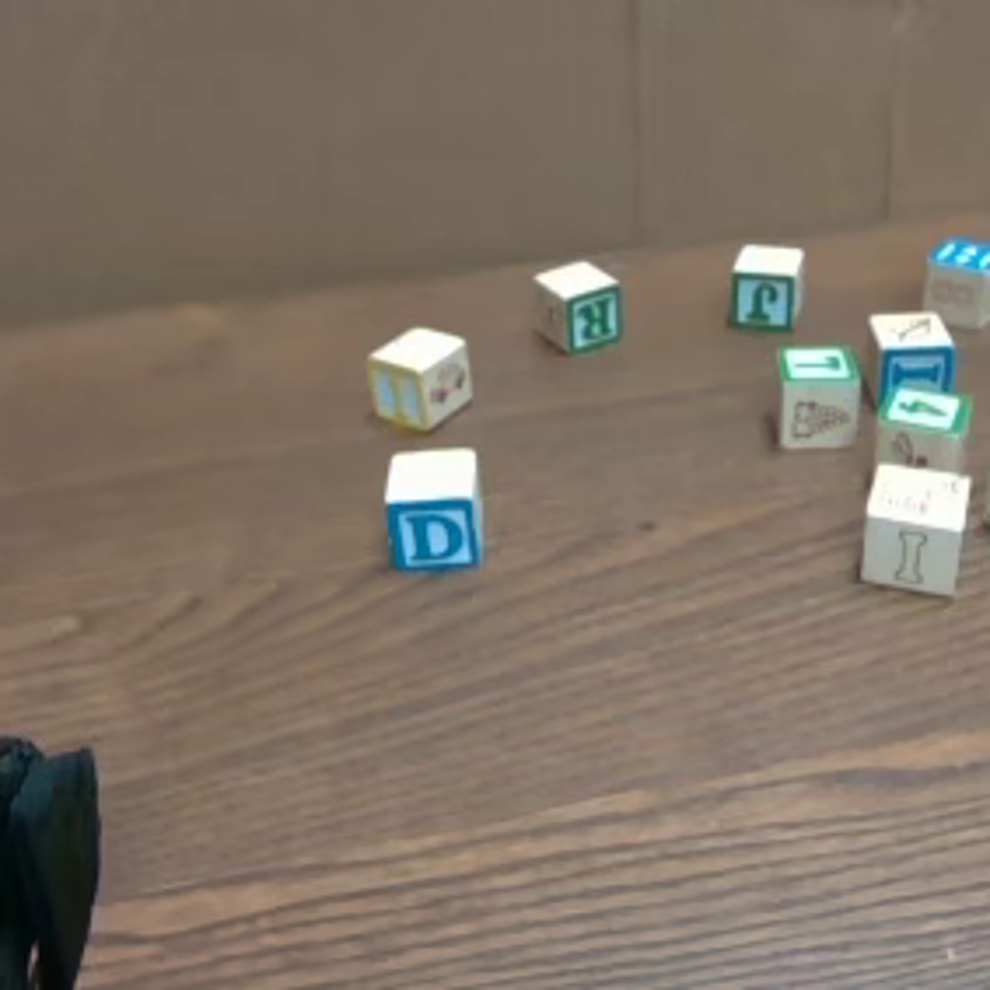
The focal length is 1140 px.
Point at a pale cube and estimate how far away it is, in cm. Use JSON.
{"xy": [918, 501], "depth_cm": 36.9}
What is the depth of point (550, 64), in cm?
57.5
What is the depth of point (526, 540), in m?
0.409
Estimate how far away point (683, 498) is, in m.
0.428
